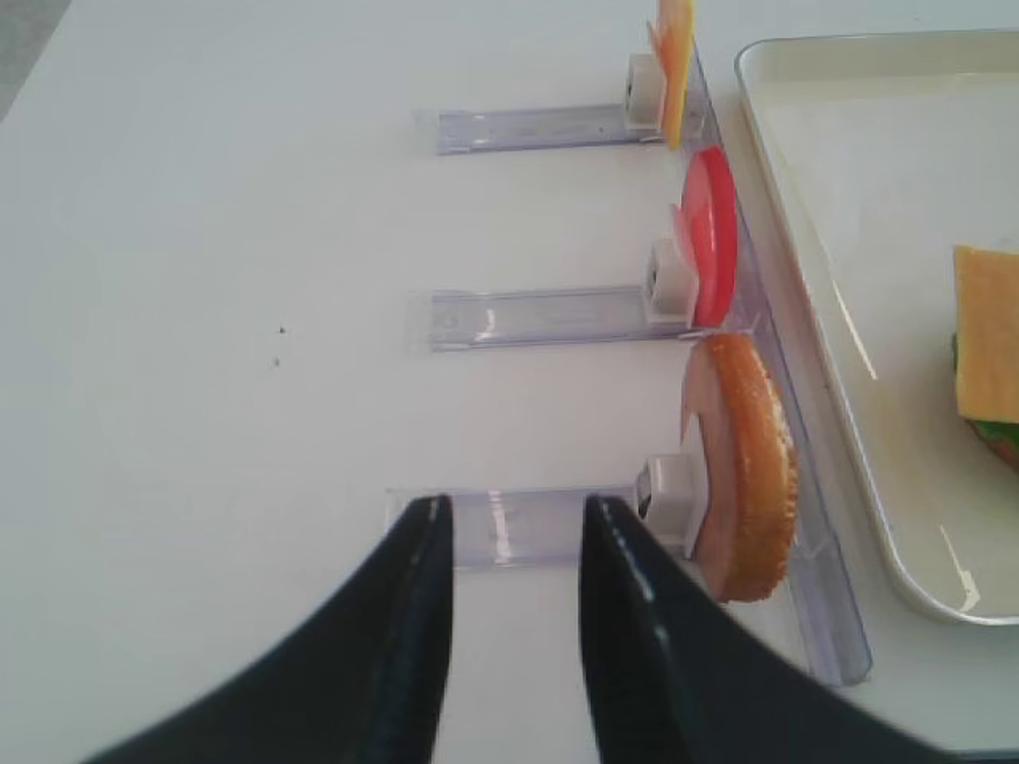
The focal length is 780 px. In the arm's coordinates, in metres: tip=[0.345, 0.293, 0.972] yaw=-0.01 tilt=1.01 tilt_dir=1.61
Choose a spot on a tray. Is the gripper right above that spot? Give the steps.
Tray: at (830, 319)
Going straight down, the gripper lands at: (557, 756)
Error right in the image ≈ 0.145 m
Error up in the image ≈ 0.194 m
Image right, in the arm's axes = (cos(yaw), sin(yaw)) = (cos(-0.01), sin(-0.01)) = (1.000, -0.010)
Image up, in the arm's axes = (-sin(yaw), cos(yaw)) = (0.010, 1.000)
Move = error right × image right + error up × image up = 0.145 × (1.000, -0.010) + 0.194 × (0.010, 1.000) = (0.147, 0.193) m
Target = tip + move = (0.345, 0.293) + (0.147, 0.193) = (0.492, 0.486) m
Distance to move = √(0.147² + 0.193²) = 0.243 m
Lined up (within 0.02 m)? 0.243 ≥ 0.02, so no
